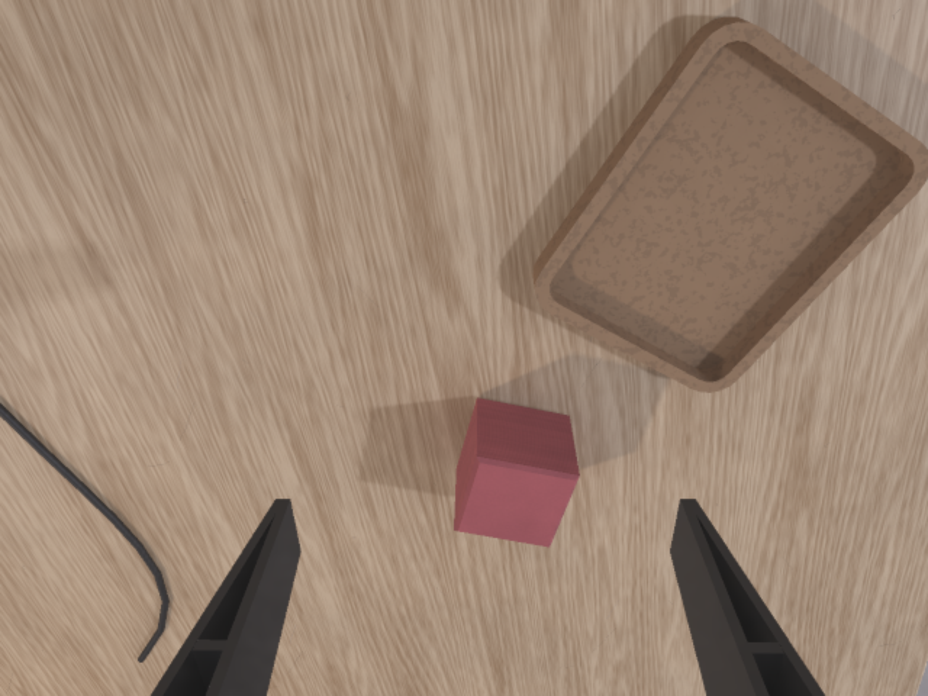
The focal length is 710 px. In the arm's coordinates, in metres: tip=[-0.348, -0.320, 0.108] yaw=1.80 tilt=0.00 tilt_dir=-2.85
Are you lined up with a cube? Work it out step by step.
Cube: pixel (515, 473)
Where the gripper would land: (482, 240)
Gap right in the picture ≈ 0.010 m
Gap up in the picture ≈ -0.068 m
Picture right, in the arm's axes = (cos(yaw), sin(yaw)) = (cos(1.80), sin(1.80)) = (-0.227, 0.974)
Picture up, in the arm's axes = (-sin(yaw), cos(yaw)) = (-0.974, -0.227)
Move = gap right * picture right + gap up * picture up = 0.010 * (-0.227, 0.974) + (-0.068) * (-0.974, -0.227) = (0.064, 0.025) m
Goal = tip + move = (-0.348, -0.320) + (0.064, 0.025) = (-0.284, -0.295) m
Distance to move = sqrt(0.064^2 + 0.025^2) = 0.069 m
Lined up (within 0.02 m)? 0.069 >= 0.02, so no
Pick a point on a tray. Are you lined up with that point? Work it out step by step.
Tray: pixel (727, 208)
Where the gripper would land: (482, 240)
Gap right in the picture ≈ 0.076 m
Gap up in the picture ≈ 0.011 m
Picture right, in the arm's axes = (cos(yaw), sin(yaw)) = (cos(1.80), sin(1.80)) = (-0.227, 0.974)
Picture up, in the arm's axes = (-sin(yaw), cos(yaw)) = (-0.974, -0.227)
Move = gap right * picture right + gap up * picture up = 0.076 * (-0.227, 0.974) + 0.011 * (-0.974, -0.227) = (-0.028, 0.072) m
Goal = tip + move = (-0.348, -0.320) + (-0.028, 0.072) = (-0.376, -0.248) m
Distance to move = sqrt((-0.028)^2 + 0.072^2) = 0.077 m
Lined up (within 0.02 m)? 0.077 >= 0.02, so no
